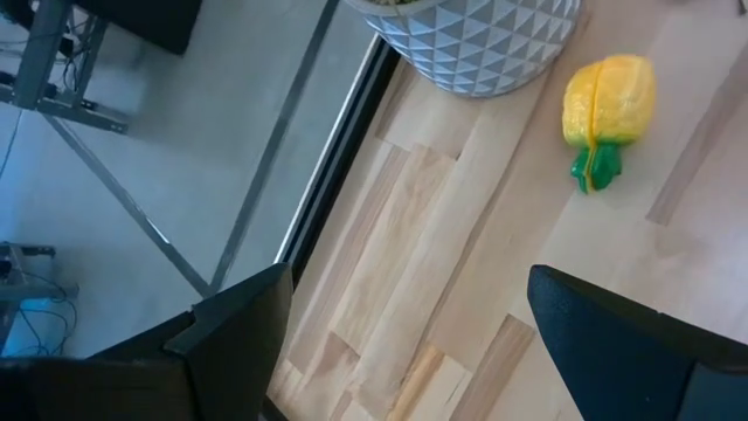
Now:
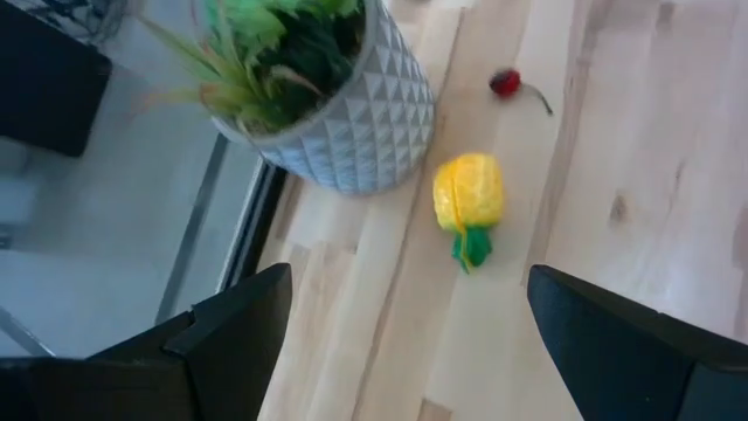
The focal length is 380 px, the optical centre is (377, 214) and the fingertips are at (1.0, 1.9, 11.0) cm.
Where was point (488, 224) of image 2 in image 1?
[627, 140]
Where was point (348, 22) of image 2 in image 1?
out of view
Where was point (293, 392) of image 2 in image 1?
[373, 285]
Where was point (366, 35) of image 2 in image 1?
out of view
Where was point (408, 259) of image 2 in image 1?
[516, 173]
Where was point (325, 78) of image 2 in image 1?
out of view
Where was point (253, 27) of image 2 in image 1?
out of view
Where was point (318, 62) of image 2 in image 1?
out of view
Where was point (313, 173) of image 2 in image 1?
[432, 62]
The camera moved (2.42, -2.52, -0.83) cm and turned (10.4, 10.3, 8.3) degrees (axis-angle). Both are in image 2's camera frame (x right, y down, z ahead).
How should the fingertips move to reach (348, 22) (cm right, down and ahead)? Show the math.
In image 1: out of view, so can't triangulate
Depth ~ 20.1 cm
Right of the camera = (x - centre x) * depth / focal length = (348 - 377) * 20.1 / 380 = -1.5 cm
Down from the camera = (y - centre y) * depth / focal length = (22 - 214) * 20.1 / 380 = -10.2 cm
From the fingertips = (right, down, depth) - fingertips = (-1.5, -10.2, 20.1) - (1.0, 1.9, 11.0) = (-2.5, -12.1, 9.1) cm
Would closing now pinch that exact spot? no
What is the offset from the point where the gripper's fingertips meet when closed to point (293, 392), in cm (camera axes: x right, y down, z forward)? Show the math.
In image 1: (373, 285)
Lens distortion: small
With the camera's turn undone = (373, 285) rotated by (-10.4, -10.3, -8.3) degrees = (318, 366)
Parallax in y = 366 - 392 = -26 px
Pixels from centre = 366 - 214 = 152 px
Depth = (focal length * move down - pixels from centre * move ahead) / parallax = (380 * (-2.52) - 152 * (-0.83)) / (-26) = (-957.6 - (-126.16)) / (-26) = -831.44 / (-26) = 32.0 cm
Right of the camera ~ -7.1 cm
Down from the camera ~ 15.2 cm
From the fingertips = (right, down, depth) - fingertips = (-7.1, 15.2, 32.0) - (1.0, 1.9, 11.0) = (-8.1, 13.3, 21.0) cm
Would closing now pinch that exact spot? no
